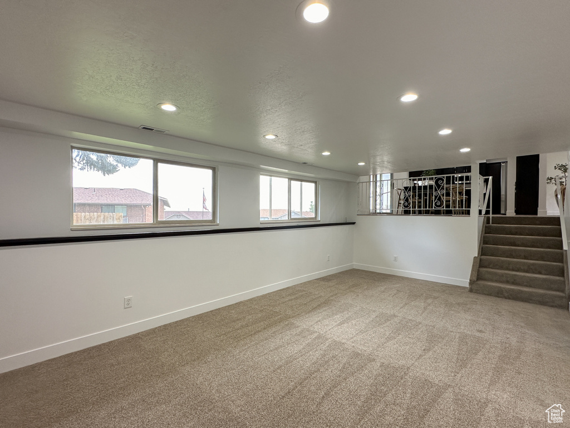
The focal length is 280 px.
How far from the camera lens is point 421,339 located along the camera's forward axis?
9.67 ft

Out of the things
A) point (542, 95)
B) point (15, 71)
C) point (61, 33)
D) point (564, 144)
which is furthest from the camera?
point (564, 144)

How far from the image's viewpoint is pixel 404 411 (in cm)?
188

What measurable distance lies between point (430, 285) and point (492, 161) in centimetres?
580

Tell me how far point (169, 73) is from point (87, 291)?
2318 millimetres

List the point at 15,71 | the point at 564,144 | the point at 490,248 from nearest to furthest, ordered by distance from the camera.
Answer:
the point at 15,71 < the point at 564,144 < the point at 490,248

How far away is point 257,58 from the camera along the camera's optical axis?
1.59 m

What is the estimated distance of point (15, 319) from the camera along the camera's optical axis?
7.98 feet

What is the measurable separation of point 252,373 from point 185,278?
5.47 feet

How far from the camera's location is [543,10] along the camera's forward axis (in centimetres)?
118

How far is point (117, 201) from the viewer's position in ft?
10.4

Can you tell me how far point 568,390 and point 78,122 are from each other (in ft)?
15.1

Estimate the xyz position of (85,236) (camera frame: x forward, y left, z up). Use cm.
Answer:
(277, 197, -22)

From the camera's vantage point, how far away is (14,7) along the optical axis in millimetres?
1171

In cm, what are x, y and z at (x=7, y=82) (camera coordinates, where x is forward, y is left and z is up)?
(187, 185, 88)

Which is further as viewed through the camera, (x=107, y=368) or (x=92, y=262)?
(x=92, y=262)

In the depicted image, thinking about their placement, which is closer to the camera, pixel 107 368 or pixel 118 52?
pixel 118 52

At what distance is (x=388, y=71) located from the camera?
5.61 ft

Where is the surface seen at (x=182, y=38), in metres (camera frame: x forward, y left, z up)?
(1.40, 0.51, 0.88)

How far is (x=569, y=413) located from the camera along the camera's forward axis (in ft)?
6.15

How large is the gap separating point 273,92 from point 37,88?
1663 mm

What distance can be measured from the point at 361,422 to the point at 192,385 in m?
1.25
